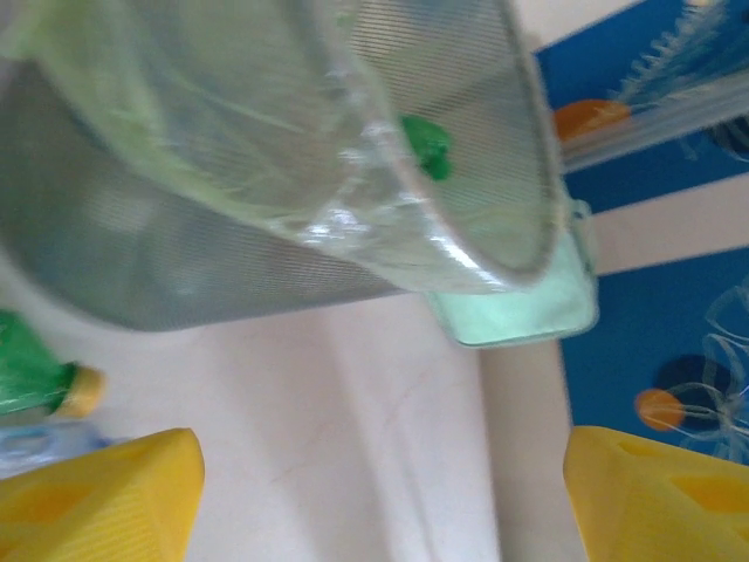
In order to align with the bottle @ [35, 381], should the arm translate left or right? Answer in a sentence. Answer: For alignment with the bottle @ [35, 381], the direction of travel is left.
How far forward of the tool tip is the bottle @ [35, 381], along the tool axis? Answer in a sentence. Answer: Depth-wise, along the approach, the bottle @ [35, 381] lies in front of the fingers by 12.6 cm.
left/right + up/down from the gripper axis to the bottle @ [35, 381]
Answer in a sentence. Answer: It's 18.4 cm left and 8.2 cm down in the gripper's frame.
